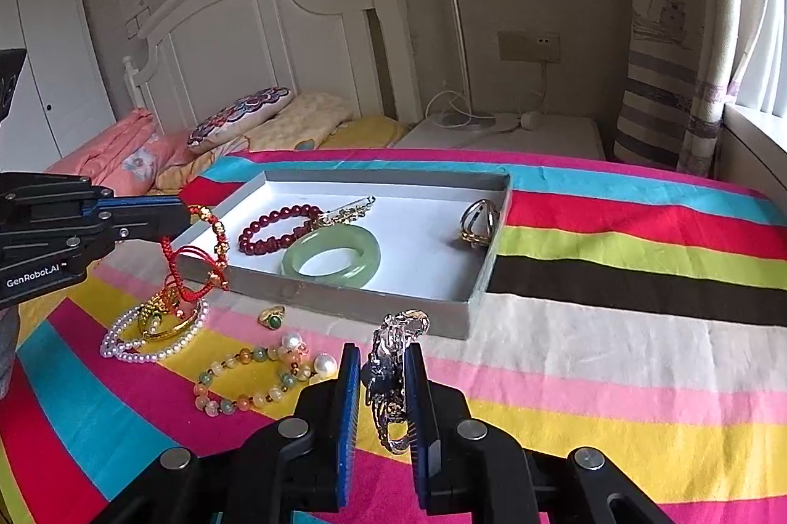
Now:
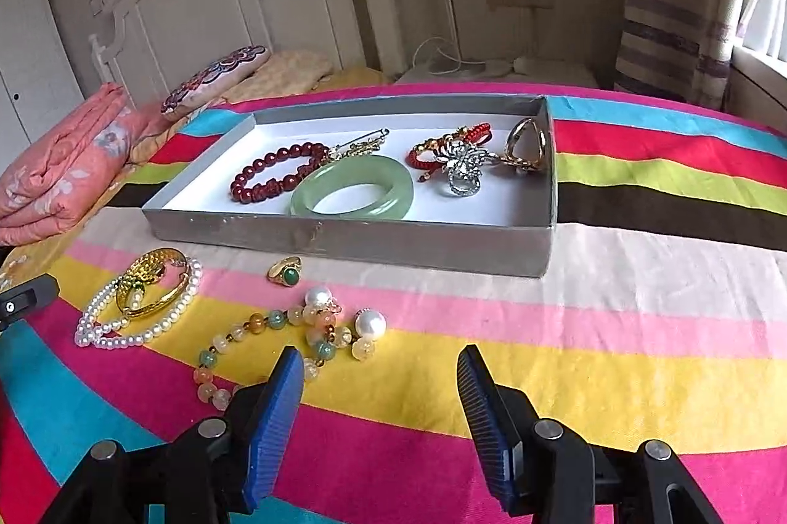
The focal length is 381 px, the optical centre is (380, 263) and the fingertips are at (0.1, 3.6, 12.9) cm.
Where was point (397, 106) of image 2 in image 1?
[385, 174]
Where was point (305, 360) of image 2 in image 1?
[274, 386]
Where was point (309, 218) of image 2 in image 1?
[294, 279]
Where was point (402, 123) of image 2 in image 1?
[387, 191]
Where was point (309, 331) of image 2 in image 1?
[281, 366]
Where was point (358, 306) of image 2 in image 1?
[320, 350]
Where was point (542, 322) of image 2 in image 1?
[457, 376]
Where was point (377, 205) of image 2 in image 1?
[349, 270]
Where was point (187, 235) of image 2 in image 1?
[199, 277]
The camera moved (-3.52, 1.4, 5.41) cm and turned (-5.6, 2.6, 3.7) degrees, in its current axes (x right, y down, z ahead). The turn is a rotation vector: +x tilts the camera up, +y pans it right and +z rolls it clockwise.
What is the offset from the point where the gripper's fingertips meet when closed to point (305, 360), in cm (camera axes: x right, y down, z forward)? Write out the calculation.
Same point in image 1: (274, 386)
Lens distortion: too large to triangulate
Estimated depth ≈ 15.7 cm
Right of the camera ≈ -3.2 cm
Down from the camera ≈ 4.2 cm
From the fingertips = (right, down, depth) - fingertips = (-3.2, 4.2, 15.7) - (0.1, 3.6, 12.9) = (-3.3, 0.6, 2.8) cm
Between the fingers? no
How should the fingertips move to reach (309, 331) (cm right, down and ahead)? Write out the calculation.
Same point in image 1: (281, 366)
Lens distortion: too large to triangulate
Estimated depth ≈ 17.1 cm
Right of the camera = (x - centre x) * depth / focal length = (309 - 380) * 17.1 / 381 = -3.2 cm
Down from the camera = (y - centre y) * depth / focal length = (331 - 263) * 17.1 / 381 = 3.1 cm
From the fingertips = (right, down, depth) - fingertips = (-3.2, 3.1, 17.1) - (0.1, 3.6, 12.9) = (-3.3, -0.5, 4.2) cm
Between the fingers? no
